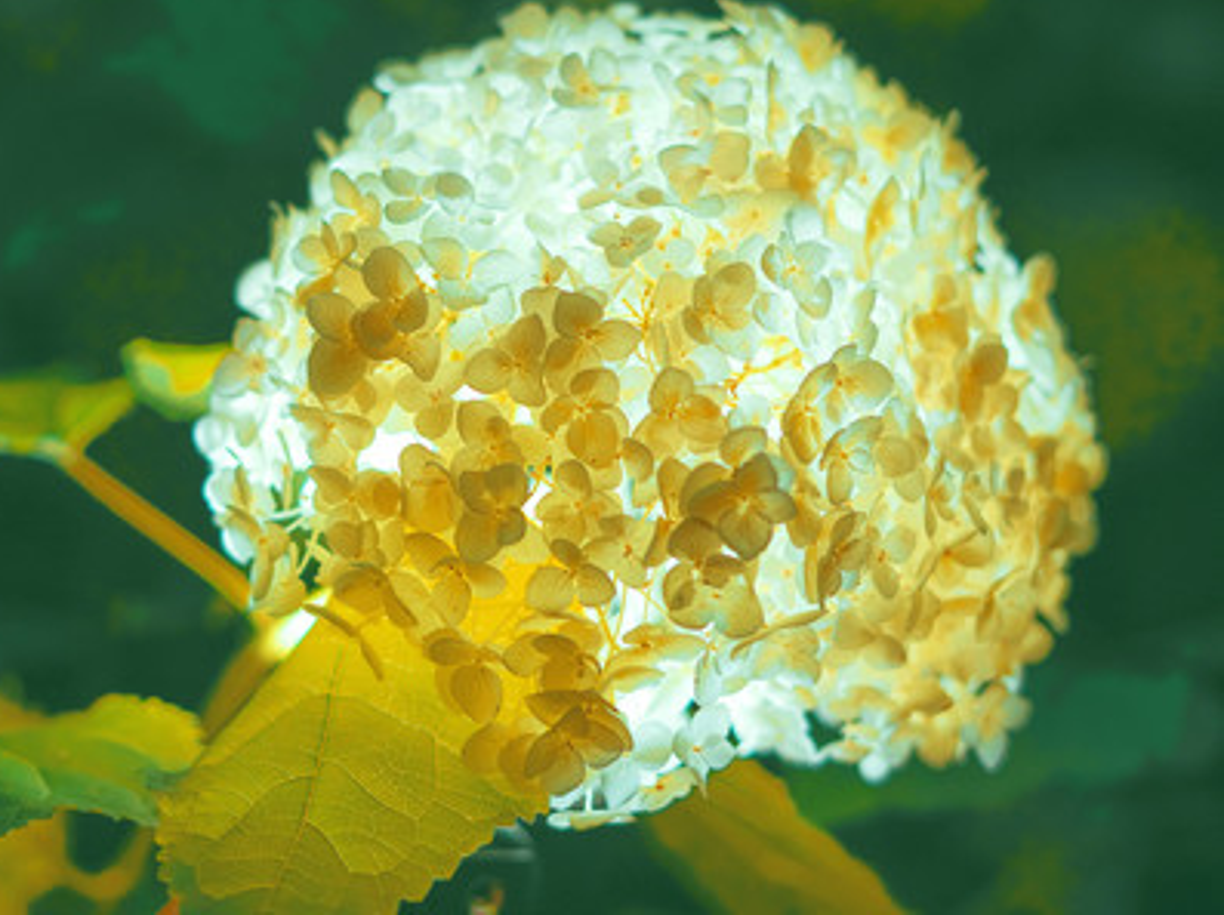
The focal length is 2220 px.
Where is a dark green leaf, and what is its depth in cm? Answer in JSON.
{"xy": [1037, 756], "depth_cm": 54.7}
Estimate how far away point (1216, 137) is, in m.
0.647
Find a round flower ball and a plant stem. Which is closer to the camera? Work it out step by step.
Round flower ball: at (661, 405), depth: about 35.1 cm
Plant stem: at (158, 528), depth: about 42.0 cm
Depths: 35.1 < 42.0
Closer: round flower ball
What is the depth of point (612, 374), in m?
0.350
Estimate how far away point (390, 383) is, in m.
0.363
